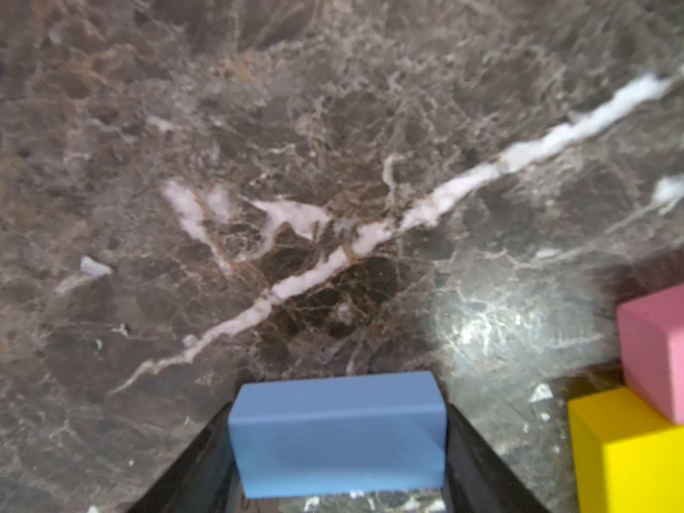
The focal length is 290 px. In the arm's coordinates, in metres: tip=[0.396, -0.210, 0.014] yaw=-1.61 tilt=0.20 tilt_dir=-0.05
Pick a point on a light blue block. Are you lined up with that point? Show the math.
Light blue block: pixel (336, 436)
Spot straight below the gripper: (340, 417)
Gap right in the image ≈ -0.001 m
Gap up in the image ≈ 0.009 m (measured parallel to the ground, though from here the point appears below the landing spot)
Image right, in the arm's axes = (cos(yaw), sin(yaw)) = (cos(-1.61), sin(-1.61)) = (-0.039, -0.999)
Image up, in the arm's axes = (-sin(yaw), cos(yaw)) = (0.999, -0.039)
Move = gap right × image right + gap up × image up = -0.001 × (-0.039, -0.999) + 0.009 × (0.999, -0.039) = (0.009, 0.001) m
New position = tip + move = (0.396, -0.210) + (0.009, 0.001) = (0.405, -0.209) m
Length of the move = √(0.009² + 0.001²) = 0.009 m
Lined up (within 0.02 m)? 0.009 < 0.02, so yes
